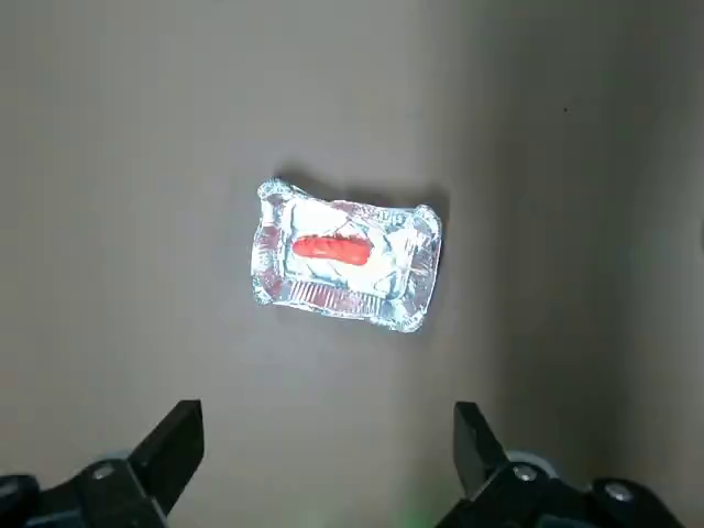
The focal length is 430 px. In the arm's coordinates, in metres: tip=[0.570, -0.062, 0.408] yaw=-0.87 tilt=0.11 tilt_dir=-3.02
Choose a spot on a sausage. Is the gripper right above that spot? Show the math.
Sausage: at (332, 250)
Spot straight below the gripper: (371, 243)
Error right in the picture ≈ -0.048 m
Error up in the picture ≈ -0.008 m
Picture right, in the arm's axes = (cos(yaw), sin(yaw)) = (cos(-0.87), sin(-0.87)) = (0.645, -0.764)
Picture up, in the arm's axes = (-sin(yaw), cos(yaw)) = (0.764, 0.645)
Move = error right * picture right + error up * picture up = -0.048 * (0.645, -0.764) + (-0.008) * (0.764, 0.645) = (-0.037, 0.032) m
New position = tip + move = (0.570, -0.062) + (-0.037, 0.032) = (0.533, -0.030) m
Distance to move = sqrt((-0.037)^2 + 0.032^2) = 0.049 m
Lined up (within 0.02 m)? 0.049 >= 0.02, so no
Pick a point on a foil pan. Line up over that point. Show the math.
Foil pan: at (271, 271)
Spot straight below the gripper: (371, 243)
Error right in the picture ≈ -0.123 m
Error up in the picture ≈ -0.032 m
Picture right, in the arm's axes = (cos(yaw), sin(yaw)) = (cos(-0.87), sin(-0.87)) = (0.645, -0.764)
Picture up, in the arm's axes = (-sin(yaw), cos(yaw)) = (0.764, 0.645)
Move = error right * picture right + error up * picture up = -0.123 * (0.645, -0.764) + (-0.032) * (0.764, 0.645) = (-0.104, 0.073) m
New position = tip + move = (0.570, -0.062) + (-0.104, 0.073) = (0.466, 0.011) m
Distance to move = sqrt((-0.104)^2 + 0.073^2) = 0.127 m
Lined up before the move (within 0.02 m)? 0.127 >= 0.02, so no
